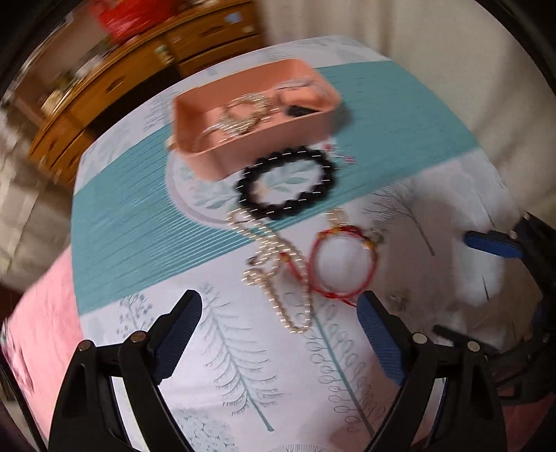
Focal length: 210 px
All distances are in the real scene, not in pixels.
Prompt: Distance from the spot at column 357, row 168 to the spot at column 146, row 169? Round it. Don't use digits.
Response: Twenty-seven centimetres.

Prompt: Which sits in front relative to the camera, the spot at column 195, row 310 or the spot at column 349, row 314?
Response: The spot at column 195, row 310.

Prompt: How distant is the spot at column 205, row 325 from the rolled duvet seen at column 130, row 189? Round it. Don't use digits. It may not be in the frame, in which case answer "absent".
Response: absent

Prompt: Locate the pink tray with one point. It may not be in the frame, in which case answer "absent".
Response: column 264, row 146

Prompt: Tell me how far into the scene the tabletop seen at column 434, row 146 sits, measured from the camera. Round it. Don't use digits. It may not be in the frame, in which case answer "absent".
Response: Twenty centimetres.

